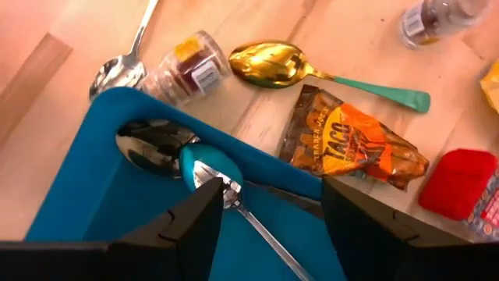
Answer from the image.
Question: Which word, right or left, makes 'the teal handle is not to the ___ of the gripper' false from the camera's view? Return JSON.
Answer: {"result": "right"}

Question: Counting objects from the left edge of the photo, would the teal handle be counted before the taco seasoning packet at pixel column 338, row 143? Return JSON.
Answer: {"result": "no"}

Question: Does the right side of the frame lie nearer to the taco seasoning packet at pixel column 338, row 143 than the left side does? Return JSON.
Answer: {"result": "yes"}

